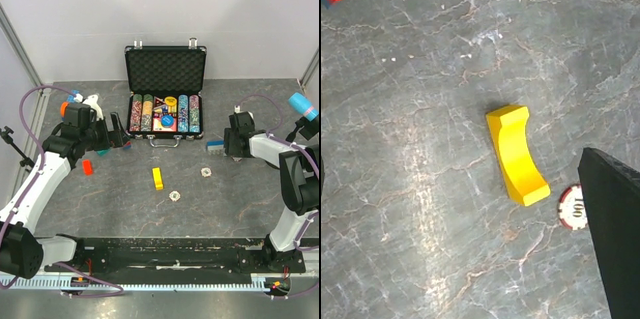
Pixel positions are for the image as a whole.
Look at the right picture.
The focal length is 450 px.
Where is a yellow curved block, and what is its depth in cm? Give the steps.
Pixel: (517, 155)
Edge pixels: (504, 105), (531, 204)
Size in the image = √((531 − 504)² + (204 − 105)²) = 103 px
True size ≈ 8.1 cm
Depth = focal length × true size ÷ size in the image = 450 × 8.1 ÷ 103 = 35.4 cm
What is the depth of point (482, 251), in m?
0.366
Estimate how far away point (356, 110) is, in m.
0.320
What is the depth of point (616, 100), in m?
0.411
